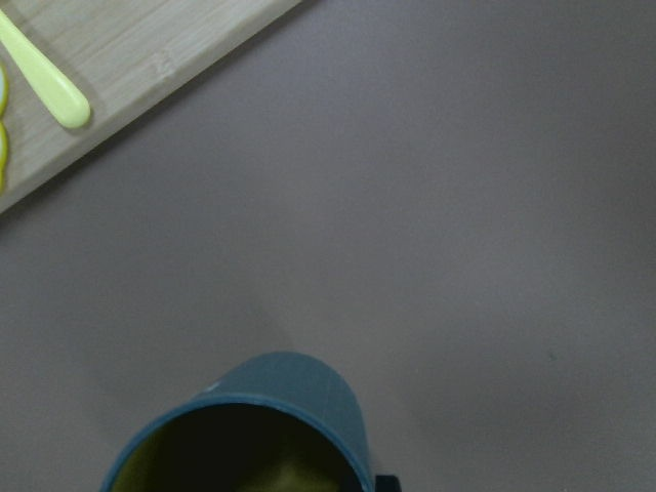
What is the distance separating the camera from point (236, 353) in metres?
0.299

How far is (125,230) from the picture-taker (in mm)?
306

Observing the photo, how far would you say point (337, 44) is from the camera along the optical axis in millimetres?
297

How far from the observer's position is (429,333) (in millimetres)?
290

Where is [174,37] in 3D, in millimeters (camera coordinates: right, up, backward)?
(-94, 126, -288)

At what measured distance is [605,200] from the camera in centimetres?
28.3

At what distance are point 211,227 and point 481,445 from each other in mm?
213

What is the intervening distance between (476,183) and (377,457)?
178mm

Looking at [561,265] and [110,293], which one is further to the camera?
[110,293]

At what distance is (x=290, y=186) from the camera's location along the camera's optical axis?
29.8cm

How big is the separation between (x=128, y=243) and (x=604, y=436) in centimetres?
31.5

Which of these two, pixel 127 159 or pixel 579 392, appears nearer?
pixel 579 392

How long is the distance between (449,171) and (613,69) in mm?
115

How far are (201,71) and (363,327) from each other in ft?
0.623

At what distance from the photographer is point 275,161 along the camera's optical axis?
29.9 centimetres

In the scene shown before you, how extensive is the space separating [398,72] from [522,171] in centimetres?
9.7

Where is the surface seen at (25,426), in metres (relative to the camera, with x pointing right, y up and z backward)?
(-0.199, -0.120, -0.309)

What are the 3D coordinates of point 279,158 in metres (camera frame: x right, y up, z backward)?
(-0.032, 0.054, -0.299)

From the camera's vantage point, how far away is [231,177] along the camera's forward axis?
301 millimetres

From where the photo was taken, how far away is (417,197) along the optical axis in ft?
0.957
